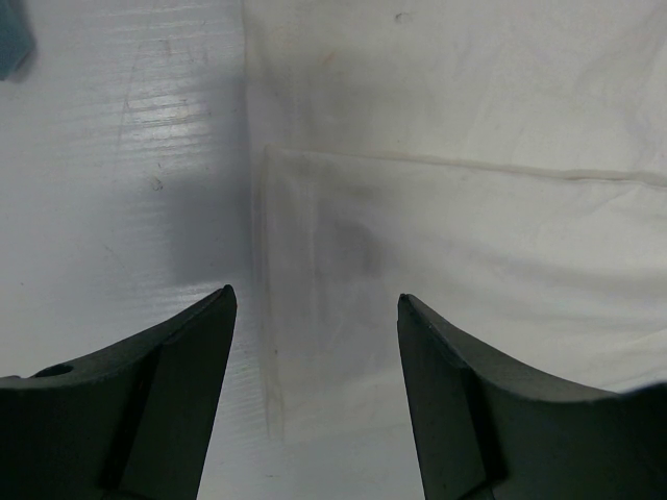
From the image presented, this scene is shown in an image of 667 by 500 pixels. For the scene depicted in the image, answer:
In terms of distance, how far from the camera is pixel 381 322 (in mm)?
210

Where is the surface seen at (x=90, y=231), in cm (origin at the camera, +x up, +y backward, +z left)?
(0.9, -16.8, 10.0)

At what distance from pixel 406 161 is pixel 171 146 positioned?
0.334ft

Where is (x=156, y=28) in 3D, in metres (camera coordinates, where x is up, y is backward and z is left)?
(0.084, -0.151, 0.066)

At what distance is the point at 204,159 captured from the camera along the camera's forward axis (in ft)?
0.554

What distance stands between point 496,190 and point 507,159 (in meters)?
0.015

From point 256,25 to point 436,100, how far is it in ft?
0.270

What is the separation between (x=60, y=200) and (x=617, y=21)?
0.258 m

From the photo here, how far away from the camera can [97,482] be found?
0.226 ft

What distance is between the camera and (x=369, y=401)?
0.224 m

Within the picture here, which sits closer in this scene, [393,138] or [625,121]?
[393,138]

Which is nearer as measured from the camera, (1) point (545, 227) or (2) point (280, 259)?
(2) point (280, 259)

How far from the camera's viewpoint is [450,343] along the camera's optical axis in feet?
0.313

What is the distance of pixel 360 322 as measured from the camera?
0.679 ft

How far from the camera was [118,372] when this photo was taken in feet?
0.243

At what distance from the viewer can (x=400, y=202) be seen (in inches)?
7.56

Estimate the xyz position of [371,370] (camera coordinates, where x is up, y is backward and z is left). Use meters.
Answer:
(-0.063, -0.218, -0.021)

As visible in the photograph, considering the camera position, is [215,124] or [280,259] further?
[280,259]

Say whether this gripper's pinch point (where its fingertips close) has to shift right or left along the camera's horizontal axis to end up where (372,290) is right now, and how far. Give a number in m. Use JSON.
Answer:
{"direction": "right", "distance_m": 0.026}

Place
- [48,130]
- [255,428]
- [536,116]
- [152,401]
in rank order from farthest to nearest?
1. [255,428]
2. [536,116]
3. [48,130]
4. [152,401]

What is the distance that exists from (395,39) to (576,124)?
0.103 m

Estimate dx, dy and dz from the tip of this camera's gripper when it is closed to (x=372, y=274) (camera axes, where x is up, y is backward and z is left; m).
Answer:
(0.007, -0.051, -0.026)

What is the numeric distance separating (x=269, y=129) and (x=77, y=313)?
0.115 metres

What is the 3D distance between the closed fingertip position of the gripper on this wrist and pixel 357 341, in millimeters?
70

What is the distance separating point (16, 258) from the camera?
0.165m

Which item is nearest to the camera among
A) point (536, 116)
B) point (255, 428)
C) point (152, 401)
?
point (152, 401)

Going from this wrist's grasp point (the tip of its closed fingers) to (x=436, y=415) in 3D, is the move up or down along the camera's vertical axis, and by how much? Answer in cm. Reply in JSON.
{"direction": "down", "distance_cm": 2.1}
